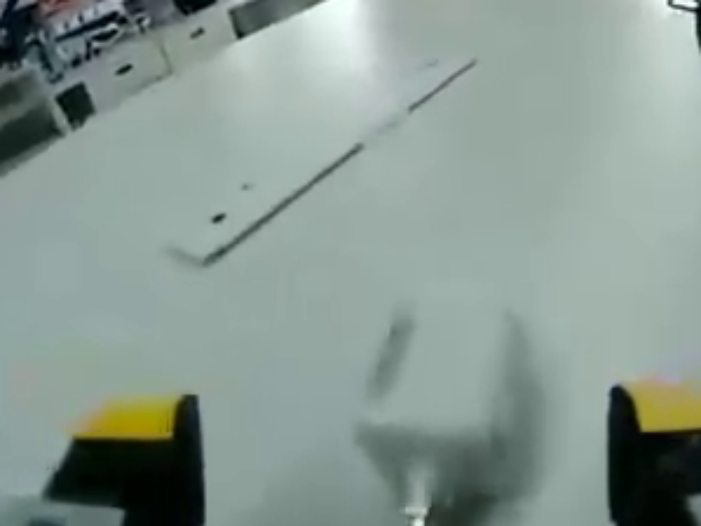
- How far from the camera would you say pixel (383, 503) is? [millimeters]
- Approx. 131 mm.
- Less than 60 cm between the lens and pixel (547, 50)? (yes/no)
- Yes.
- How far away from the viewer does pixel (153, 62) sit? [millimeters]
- Approx. 2005 mm.
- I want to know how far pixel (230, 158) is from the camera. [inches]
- Approx. 14.8 in.
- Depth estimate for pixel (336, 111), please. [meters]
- Approx. 0.386 m.
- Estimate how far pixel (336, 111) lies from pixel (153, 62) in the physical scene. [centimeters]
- Approx. 200.5 cm.
